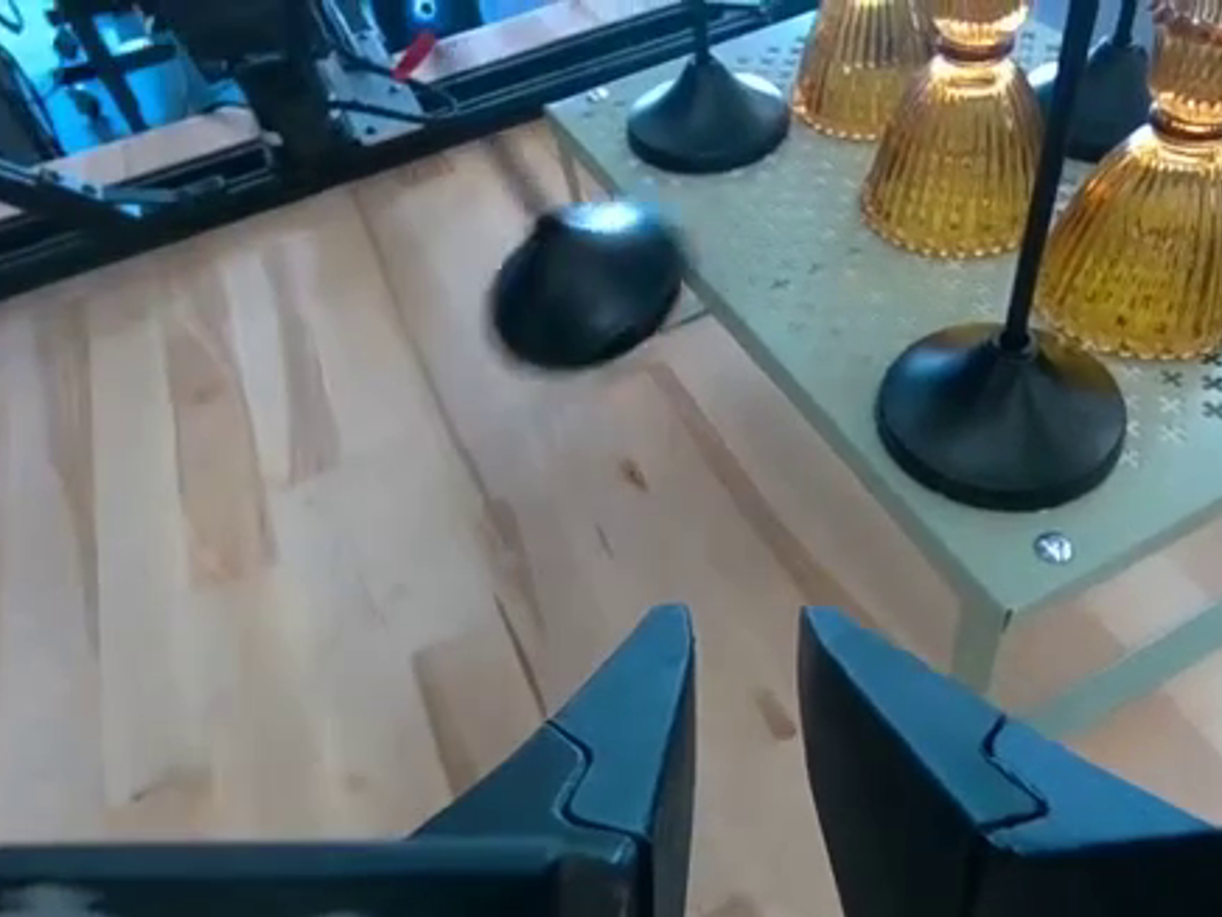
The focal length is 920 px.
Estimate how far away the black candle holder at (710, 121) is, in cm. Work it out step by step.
True size: about 5.1 cm
Edge pixels: (674, 80), (781, 141)
Apparent size = sqrt((781 - 674)^2 + (141 - 80)^2) = 123 px
Depth = focal length * true size / apparent size = 920 * 5.1 / 123 = 38.1 cm
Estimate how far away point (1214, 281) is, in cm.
26.3
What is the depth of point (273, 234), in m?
0.631
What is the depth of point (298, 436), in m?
0.497
